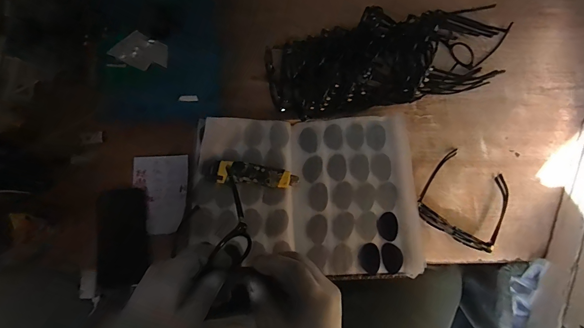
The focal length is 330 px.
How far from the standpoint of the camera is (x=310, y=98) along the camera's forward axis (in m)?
0.651

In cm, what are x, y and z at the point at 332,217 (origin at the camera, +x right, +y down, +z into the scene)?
(7.1, 9.4, 58.2)

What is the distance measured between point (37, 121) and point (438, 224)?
71.2cm

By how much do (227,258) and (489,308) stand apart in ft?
1.727

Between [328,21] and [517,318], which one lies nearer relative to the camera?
[517,318]

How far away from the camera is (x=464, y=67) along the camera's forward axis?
0.701 metres

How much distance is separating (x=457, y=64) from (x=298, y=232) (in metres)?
0.479

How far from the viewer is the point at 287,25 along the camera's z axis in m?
0.788

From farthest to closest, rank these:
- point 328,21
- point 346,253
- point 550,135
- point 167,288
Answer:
point 328,21
point 550,135
point 346,253
point 167,288

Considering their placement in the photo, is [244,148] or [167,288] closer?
[167,288]

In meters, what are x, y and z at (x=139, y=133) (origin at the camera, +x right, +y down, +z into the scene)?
(-0.296, -0.060, 0.648)

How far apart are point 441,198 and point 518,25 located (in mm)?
442

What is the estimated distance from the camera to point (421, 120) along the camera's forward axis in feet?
2.214

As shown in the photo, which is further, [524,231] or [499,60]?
[499,60]

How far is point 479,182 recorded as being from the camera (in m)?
0.648

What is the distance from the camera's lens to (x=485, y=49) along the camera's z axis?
2.366 ft

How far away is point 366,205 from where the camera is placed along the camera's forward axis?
58.7cm

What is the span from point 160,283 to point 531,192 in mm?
672

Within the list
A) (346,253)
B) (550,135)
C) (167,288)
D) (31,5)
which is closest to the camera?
(167,288)

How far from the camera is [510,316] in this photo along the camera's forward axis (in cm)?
58.5

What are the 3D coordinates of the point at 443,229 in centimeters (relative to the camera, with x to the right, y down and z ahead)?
(26.9, 11.7, 59.3)

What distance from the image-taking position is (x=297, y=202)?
0.584 meters

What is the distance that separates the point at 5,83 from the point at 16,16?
0.411 feet
